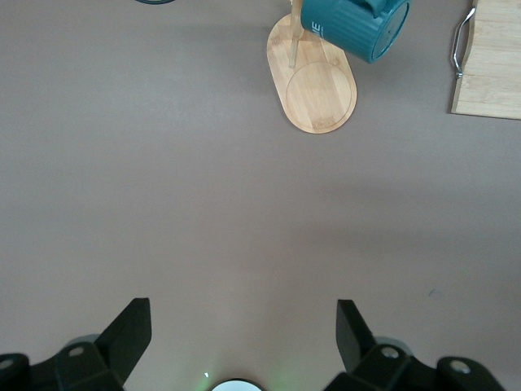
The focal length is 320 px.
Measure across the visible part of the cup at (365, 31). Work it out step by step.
True span ≈ 10.5 cm
Endpoints: (309, 31), (400, 31)
Span in the image = 400 − 309 = 91 px
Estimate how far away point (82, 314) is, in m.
0.691
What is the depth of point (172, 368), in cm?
70.8
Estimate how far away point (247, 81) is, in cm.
58.9
